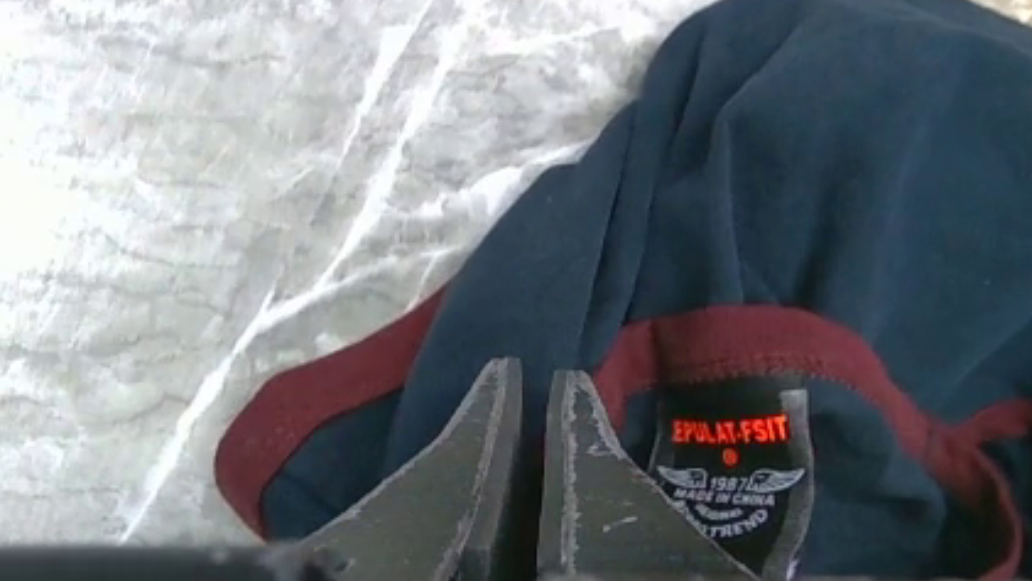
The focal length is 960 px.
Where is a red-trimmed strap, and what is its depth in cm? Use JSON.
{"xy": [307, 395], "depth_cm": 19.1}
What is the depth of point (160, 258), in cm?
19.4
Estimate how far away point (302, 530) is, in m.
0.186
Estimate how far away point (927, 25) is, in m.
0.232
